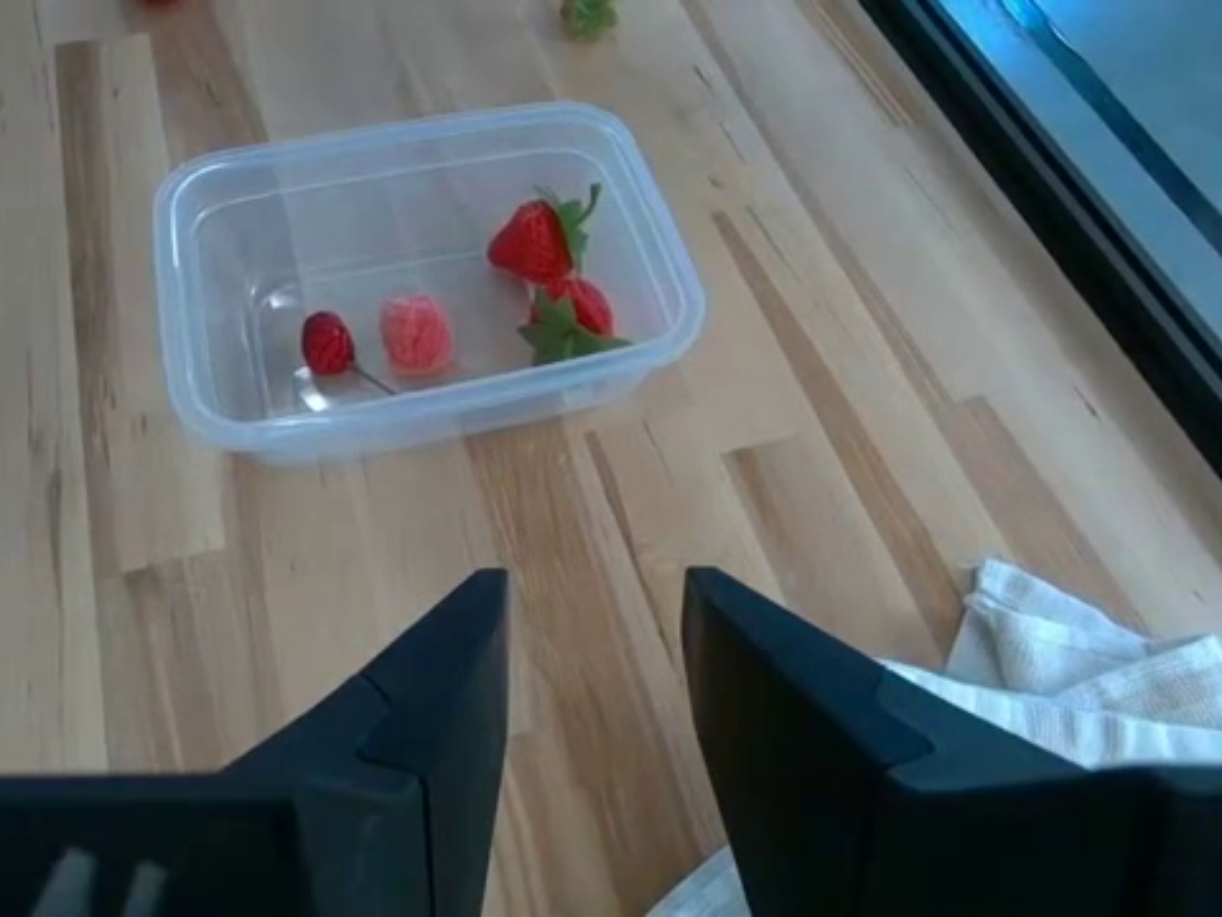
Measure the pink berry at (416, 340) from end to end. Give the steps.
Actual size ≈ 3.0 cm
Endpoints: (416, 296), (416, 375)
Size in the image = 375 - 296 = 79 px
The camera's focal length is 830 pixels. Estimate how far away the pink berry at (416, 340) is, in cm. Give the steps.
Distance from the camera = focal length * actual size / size in the image = 830 * 3.0 / 79 = 31.5 cm
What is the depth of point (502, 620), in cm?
9.0
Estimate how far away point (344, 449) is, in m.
0.293
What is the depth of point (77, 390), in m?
0.302
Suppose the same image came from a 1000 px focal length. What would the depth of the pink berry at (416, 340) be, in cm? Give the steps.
Distance from the camera = focal length * actual size / size in the image = 1000 * 3.0 / 79 = 38.0 cm
